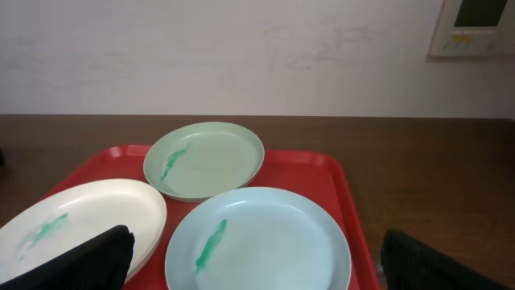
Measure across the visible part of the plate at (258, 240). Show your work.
True span: about 18.7 cm
Edge pixels: (171, 238), (344, 238)
Span in the image = 344 - 171 = 173 px
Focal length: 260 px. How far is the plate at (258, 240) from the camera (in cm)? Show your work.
Depth = focal length * true span / span in the image = 260 * 18.7 / 173 = 28.1 cm
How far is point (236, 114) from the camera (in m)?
0.625
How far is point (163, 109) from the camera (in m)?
0.628
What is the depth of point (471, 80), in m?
0.553
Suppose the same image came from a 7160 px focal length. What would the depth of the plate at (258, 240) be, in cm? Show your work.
Depth = focal length * true span / span in the image = 7160 * 18.7 / 173 = 773.9 cm
